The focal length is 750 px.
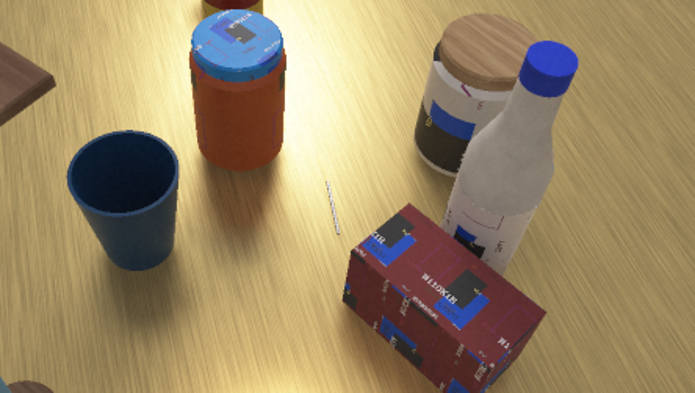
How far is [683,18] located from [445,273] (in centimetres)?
50.6

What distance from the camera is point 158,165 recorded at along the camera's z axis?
57.7cm

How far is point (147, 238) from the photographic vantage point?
21.83 inches

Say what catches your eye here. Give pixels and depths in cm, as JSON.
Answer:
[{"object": "cup", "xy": [124, 187], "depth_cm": 59.8}, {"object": "box", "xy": [439, 306], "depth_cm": 51.7}, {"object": "jar", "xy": [238, 88], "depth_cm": 58.1}, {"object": "bottle", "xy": [511, 160], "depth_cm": 48.8}]

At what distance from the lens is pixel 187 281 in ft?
1.951

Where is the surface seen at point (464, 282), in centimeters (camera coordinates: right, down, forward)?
(8.1, 6.0, 53.0)

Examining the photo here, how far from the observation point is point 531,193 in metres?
0.502

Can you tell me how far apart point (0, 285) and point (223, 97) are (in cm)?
23.0

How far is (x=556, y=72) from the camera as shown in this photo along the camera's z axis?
1.437 feet

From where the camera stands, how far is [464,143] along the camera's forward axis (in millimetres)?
642

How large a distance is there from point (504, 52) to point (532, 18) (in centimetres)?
25.2

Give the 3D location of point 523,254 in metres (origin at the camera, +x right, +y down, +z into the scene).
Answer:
(0.148, 0.049, 0.642)

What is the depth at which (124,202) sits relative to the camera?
1.998 ft

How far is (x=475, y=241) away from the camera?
21.62 inches
